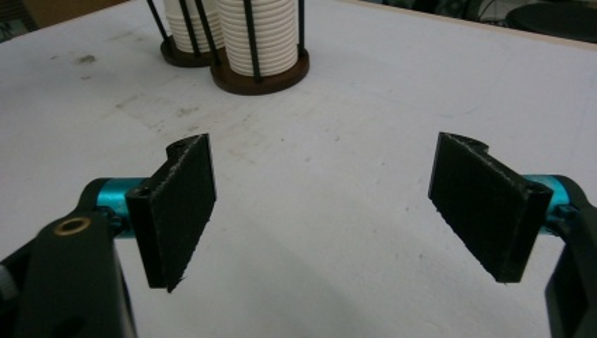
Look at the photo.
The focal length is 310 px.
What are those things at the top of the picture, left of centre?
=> Stacks of white cups in dark holders
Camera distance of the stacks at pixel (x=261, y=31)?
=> 271 mm
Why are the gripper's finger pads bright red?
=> The finger pads are actually black, not red.
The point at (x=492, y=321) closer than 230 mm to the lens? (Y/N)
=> Y
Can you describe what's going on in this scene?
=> An open gripper with two dark pads and shiny blue-green joints is held over a white, slightly scuffed table. Nothing is between its fingers. Further back stand two round-based holders with stacks of pale, ridged items, and part of a dark round object shows in the far corner.
